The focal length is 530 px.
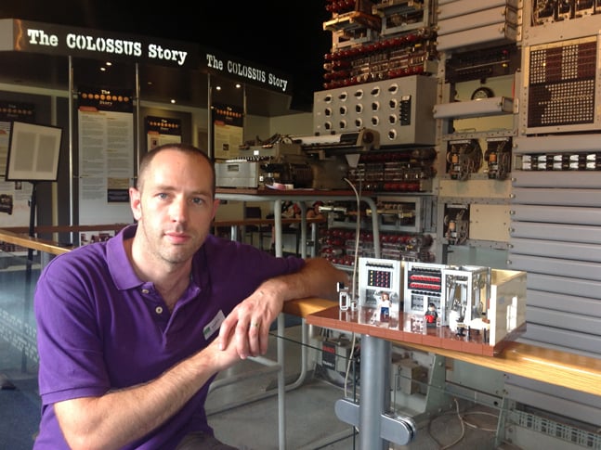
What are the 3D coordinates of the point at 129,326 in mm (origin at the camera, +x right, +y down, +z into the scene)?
(-441, 261, 1361)

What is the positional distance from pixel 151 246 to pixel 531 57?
290 centimetres

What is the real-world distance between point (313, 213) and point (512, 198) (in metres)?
3.85

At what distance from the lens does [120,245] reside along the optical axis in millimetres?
1467

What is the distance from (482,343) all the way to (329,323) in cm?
34

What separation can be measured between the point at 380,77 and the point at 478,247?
1523mm

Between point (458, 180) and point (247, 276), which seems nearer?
point (247, 276)

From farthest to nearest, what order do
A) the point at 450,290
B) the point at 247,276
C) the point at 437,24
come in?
the point at 437,24 > the point at 247,276 > the point at 450,290

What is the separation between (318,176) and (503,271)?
2.61 metres

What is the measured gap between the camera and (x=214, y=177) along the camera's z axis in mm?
1576

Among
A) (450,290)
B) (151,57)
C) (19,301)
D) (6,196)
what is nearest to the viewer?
(450,290)

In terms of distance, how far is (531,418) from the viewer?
39.9 inches

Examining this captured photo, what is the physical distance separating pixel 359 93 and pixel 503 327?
3.32 m

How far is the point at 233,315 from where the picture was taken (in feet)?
4.12

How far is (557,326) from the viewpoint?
3196 mm

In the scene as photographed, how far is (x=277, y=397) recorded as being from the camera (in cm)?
242

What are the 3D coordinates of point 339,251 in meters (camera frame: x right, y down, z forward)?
(0.33, 0.23, 4.45)

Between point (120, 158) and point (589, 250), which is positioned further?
point (120, 158)

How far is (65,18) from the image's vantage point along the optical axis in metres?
6.72

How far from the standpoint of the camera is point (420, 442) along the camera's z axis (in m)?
1.16

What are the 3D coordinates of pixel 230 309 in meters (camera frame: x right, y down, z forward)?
(-0.21, 0.25, 1.57)

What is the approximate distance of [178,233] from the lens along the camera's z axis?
141 centimetres
